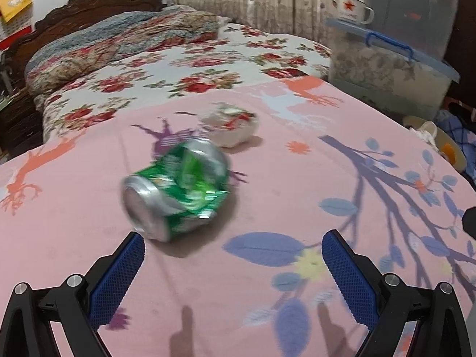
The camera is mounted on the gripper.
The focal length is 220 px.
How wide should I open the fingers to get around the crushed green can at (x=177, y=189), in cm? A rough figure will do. About 11 cm, judging by the image.
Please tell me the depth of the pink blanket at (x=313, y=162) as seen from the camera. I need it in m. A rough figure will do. The pink blanket at (x=313, y=162) sits about 0.28 m away.
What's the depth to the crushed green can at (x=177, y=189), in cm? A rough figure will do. About 21 cm.
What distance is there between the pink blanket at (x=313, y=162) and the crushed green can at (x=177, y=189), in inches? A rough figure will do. Close to 7 in.
